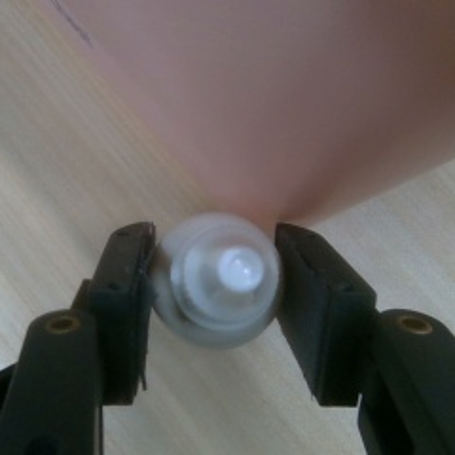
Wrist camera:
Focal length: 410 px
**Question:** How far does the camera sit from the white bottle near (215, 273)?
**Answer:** Relative to the camera, the white bottle near (215, 273) sits at a depth of 0.080 m.

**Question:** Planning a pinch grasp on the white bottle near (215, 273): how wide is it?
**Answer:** The span of the white bottle near (215, 273) from edge to edge is 0.027 m.

